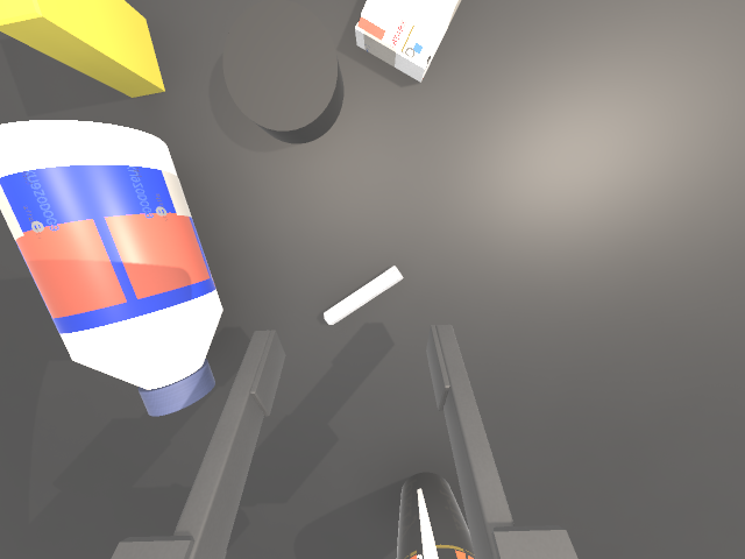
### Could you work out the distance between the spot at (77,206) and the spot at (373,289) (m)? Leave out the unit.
0.122

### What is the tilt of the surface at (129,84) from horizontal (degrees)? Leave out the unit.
90

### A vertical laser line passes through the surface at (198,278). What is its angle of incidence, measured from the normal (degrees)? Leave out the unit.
90

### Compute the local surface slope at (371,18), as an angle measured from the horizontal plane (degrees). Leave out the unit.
0

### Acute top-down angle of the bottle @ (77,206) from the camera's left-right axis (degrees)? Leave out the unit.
78

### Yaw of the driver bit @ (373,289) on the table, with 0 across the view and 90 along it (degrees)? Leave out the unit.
35

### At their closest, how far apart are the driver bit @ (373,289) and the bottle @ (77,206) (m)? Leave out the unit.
0.053

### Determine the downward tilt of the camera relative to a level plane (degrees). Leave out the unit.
78

